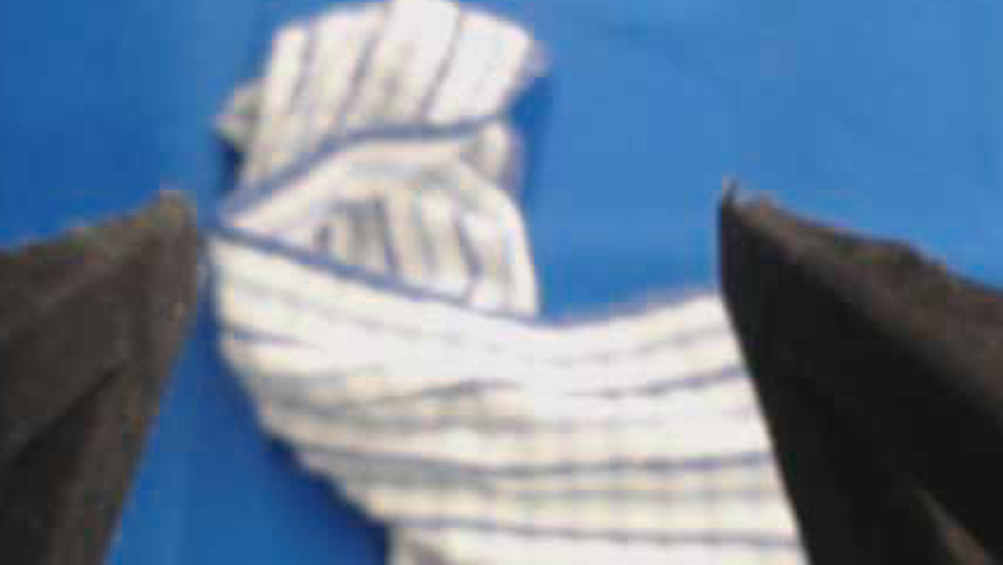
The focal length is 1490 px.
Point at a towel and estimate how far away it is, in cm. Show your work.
Pixel: (483, 427)
Endpoints: (329, 483), (661, 300)
Size in pixels = sqrt((661 - 329)^2 + (483 - 300)^2) = 379 px
Physical size ≈ 12.3 cm
Depth = focal length * physical size / size in pixels = 1490 * 12.3 / 379 = 48.4 cm
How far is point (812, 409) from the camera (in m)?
0.14
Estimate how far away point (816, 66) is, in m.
0.53
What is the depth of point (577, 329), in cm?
48.8
